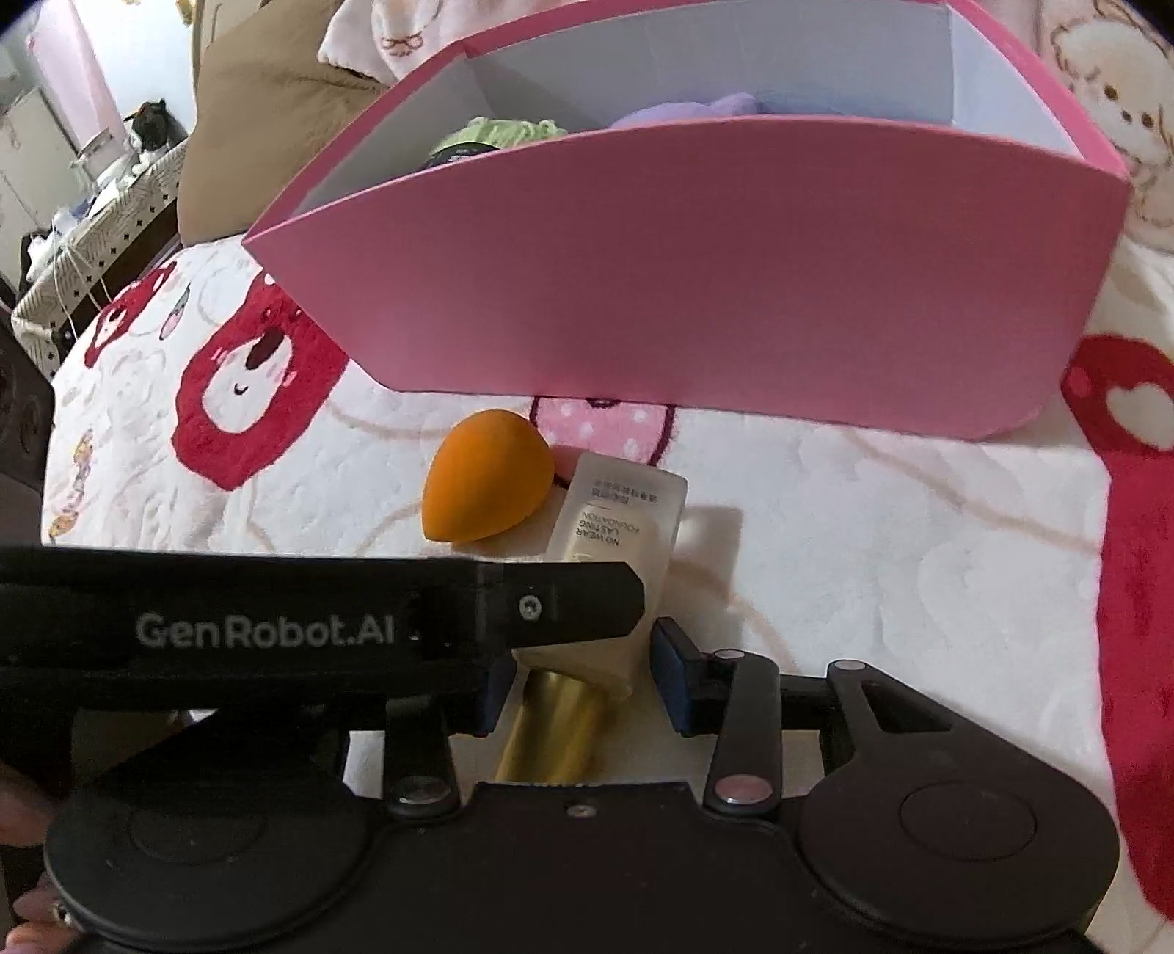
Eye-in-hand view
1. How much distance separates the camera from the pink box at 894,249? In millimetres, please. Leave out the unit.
100
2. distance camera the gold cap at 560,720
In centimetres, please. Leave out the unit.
11.9
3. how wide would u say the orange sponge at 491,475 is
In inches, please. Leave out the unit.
1.7
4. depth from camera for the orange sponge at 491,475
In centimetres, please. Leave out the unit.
17.2
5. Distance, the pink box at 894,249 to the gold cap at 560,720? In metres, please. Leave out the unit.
0.134
